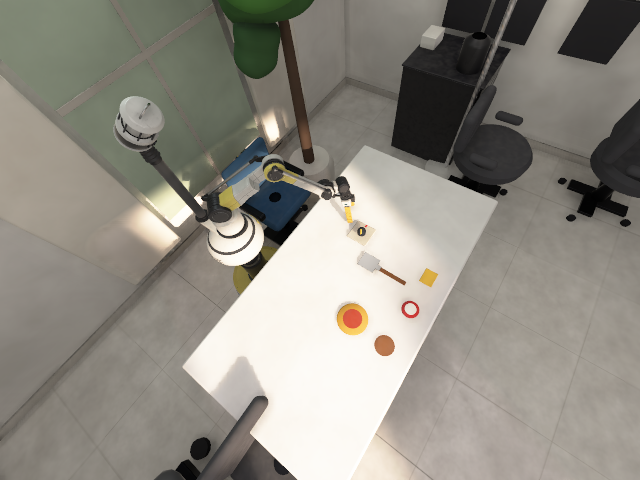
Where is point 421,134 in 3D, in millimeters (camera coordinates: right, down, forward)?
(945, -983, 2694)

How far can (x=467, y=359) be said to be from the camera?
2.04m

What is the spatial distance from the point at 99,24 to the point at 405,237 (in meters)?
1.90

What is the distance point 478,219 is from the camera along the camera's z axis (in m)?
1.71

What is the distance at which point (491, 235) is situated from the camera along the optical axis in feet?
8.07

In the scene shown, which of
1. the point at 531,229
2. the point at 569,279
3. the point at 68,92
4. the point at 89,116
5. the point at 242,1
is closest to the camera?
the point at 242,1

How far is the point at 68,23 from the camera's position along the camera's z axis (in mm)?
1307

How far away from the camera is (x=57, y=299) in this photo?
195.4 centimetres

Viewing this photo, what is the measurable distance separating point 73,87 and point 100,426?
87.27 inches

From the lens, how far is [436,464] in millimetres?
1788

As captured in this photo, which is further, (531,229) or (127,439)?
(531,229)

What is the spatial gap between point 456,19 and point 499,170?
4.350 feet

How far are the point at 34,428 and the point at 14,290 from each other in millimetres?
1177

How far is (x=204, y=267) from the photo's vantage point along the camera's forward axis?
2590 mm

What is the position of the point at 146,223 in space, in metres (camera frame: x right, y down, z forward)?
(-1.250, -0.119, 2.084)

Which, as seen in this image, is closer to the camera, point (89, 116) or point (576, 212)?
point (89, 116)

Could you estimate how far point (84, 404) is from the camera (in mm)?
2153

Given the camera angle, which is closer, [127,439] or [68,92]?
[68,92]

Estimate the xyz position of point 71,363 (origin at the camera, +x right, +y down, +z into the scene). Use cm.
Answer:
(-195.4, 97.1, 227.4)

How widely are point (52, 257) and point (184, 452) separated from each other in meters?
1.53

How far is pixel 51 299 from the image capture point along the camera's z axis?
1.92 meters

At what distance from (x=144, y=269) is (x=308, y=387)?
1662 mm

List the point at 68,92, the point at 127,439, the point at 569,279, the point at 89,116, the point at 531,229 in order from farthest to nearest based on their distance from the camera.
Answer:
the point at 531,229
the point at 569,279
the point at 127,439
the point at 89,116
the point at 68,92
